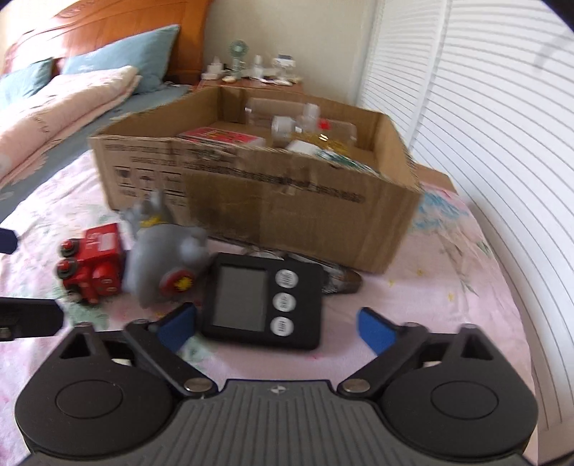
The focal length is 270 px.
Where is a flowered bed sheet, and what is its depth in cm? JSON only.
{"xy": [443, 280], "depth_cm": 19.1}
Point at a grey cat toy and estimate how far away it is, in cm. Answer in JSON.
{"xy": [168, 256], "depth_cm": 13.6}
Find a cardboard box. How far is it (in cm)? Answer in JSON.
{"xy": [311, 206], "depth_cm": 16.2}
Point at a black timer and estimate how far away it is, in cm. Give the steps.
Location: (258, 300)
Opposite edges: (205, 294), (321, 307)
Apparent size = sqrt((321 - 205)^2 + (307 - 294)^2) = 117 px
Physical size: about 6.7 cm
Distance = focal length * physical size / apparent size = 270 * 6.7 / 117 = 15.5 cm
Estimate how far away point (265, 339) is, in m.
0.140
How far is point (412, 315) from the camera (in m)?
0.165
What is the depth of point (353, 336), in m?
0.153
